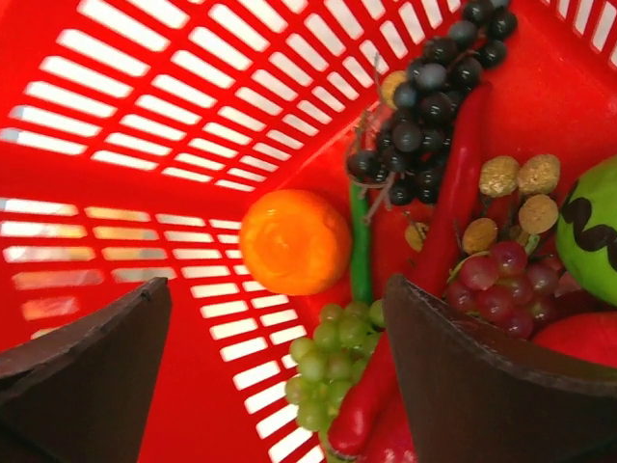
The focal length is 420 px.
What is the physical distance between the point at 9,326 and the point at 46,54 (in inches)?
4.79

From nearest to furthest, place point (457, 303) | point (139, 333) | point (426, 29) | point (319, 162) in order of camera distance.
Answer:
point (139, 333) < point (457, 303) < point (426, 29) < point (319, 162)

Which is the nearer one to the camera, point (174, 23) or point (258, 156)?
point (174, 23)

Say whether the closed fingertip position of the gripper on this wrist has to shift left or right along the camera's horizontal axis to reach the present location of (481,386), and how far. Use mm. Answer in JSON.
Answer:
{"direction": "right", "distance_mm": 46}

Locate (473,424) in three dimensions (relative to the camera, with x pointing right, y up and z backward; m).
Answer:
(0.032, -0.038, -0.083)

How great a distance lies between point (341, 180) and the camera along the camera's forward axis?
0.331 metres

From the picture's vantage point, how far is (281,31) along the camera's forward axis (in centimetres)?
23.0

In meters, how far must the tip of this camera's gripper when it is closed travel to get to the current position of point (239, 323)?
0.140

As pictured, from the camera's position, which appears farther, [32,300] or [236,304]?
[236,304]

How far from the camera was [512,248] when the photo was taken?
0.754ft

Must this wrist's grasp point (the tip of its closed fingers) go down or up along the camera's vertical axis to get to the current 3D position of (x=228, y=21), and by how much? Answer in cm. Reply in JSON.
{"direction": "up", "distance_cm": 12.4}

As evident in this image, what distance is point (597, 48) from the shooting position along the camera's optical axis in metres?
0.248

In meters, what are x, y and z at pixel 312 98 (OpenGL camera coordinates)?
(0.002, 0.093, -0.290)

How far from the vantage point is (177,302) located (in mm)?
248

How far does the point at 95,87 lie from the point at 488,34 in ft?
0.797

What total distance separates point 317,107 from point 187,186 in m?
0.111

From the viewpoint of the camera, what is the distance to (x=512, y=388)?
0.070 meters

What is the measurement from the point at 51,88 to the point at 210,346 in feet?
0.536

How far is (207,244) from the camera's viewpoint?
301mm

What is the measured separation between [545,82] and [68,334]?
11.64 inches

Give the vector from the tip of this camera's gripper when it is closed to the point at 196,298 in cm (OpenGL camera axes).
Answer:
(-5.9, -2.6, -11.3)

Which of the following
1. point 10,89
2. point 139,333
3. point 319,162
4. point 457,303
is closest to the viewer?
point 139,333

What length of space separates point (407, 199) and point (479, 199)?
0.146ft

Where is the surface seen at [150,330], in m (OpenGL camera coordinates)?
(-0.048, -0.030, -0.122)

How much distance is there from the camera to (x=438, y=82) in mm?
260

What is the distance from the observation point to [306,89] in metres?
0.278

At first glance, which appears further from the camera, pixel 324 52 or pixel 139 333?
pixel 324 52
